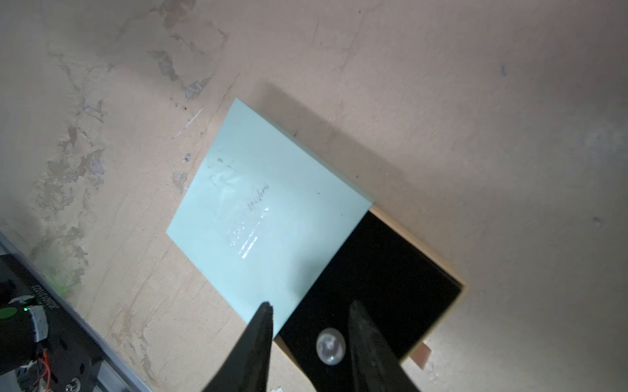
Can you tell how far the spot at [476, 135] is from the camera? 119 millimetres
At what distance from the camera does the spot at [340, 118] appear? 143 millimetres
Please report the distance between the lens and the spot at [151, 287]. 199 millimetres
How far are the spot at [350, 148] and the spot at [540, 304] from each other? 125 millimetres
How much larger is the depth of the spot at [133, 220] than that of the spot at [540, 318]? 94 millimetres
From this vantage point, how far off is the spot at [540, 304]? 112 millimetres
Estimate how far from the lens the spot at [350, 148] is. 141 millimetres
